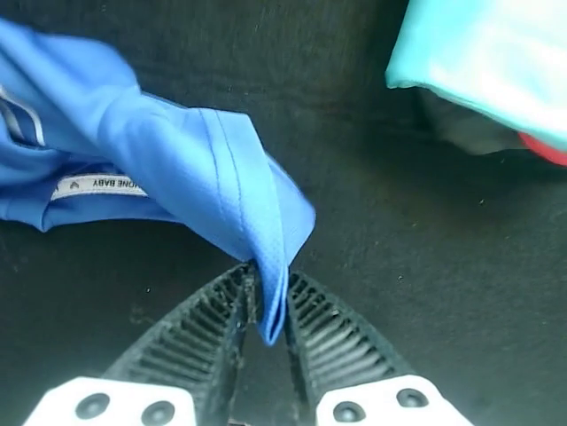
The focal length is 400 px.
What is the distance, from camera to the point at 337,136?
0.26 meters

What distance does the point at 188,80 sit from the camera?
0.25m

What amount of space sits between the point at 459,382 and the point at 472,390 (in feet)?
0.04

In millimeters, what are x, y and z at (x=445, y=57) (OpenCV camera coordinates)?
(83, -75, 201)

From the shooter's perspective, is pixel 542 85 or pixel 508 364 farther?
pixel 508 364

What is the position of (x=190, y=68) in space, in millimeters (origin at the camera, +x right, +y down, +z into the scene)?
(-55, -86, 252)

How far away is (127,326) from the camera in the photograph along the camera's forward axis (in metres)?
0.25

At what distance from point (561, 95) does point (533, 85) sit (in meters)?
0.01

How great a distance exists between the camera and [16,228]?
9.57 inches

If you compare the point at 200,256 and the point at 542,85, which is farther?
the point at 200,256

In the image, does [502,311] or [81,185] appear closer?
[81,185]

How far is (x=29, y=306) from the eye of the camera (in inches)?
9.63

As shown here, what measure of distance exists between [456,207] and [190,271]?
180mm

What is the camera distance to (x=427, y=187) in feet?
0.88

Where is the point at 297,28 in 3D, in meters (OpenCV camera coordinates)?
(0.012, -0.114, 0.259)

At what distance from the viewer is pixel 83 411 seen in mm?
73

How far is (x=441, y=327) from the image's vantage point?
270mm

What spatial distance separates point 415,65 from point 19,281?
0.844 ft

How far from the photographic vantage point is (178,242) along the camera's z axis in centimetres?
25.3

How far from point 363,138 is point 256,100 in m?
0.07

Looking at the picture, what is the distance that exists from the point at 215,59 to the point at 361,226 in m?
0.14
